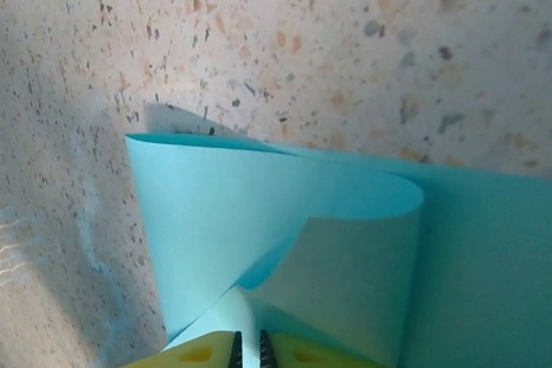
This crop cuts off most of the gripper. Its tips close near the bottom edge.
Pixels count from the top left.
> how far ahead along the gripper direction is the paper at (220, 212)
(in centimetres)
1.5 centimetres
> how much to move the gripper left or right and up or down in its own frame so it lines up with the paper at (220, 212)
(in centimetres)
left: 0.7 centimetres, up: 2.4 centimetres
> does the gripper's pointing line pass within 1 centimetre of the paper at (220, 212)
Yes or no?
no
